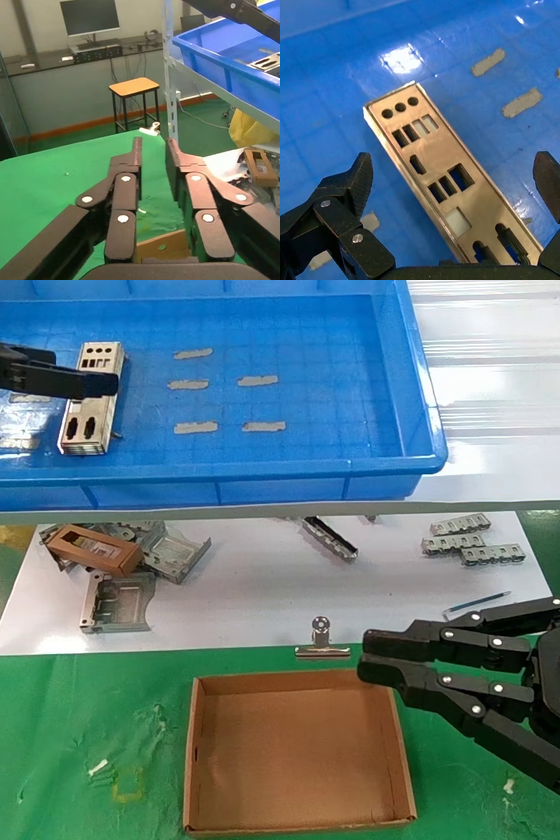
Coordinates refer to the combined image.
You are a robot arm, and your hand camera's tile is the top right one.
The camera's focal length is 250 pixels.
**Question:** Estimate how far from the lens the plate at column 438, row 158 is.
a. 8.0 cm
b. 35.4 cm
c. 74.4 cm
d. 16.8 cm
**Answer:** d

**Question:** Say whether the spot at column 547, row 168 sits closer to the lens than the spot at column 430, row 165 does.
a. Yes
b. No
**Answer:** a

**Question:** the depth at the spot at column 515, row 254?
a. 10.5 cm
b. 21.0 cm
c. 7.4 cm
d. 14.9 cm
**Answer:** d

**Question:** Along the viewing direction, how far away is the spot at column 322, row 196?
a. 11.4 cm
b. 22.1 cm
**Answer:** a

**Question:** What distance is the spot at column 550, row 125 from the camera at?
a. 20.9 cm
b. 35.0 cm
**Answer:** a

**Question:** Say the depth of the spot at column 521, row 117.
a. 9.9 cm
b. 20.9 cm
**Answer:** b

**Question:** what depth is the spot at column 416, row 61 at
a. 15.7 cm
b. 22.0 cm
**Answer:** b

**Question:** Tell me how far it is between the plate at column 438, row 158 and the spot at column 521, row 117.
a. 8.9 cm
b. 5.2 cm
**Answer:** a

